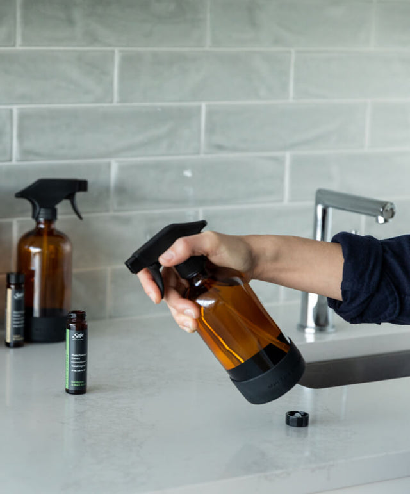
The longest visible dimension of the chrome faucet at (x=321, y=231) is 19 cm.
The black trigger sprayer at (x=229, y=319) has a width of 7 cm.
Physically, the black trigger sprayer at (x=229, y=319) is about 21 cm in length.
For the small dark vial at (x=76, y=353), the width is 2 cm.
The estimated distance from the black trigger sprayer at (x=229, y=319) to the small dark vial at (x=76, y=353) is 20 cm.
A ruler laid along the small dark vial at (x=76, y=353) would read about 9 cm.
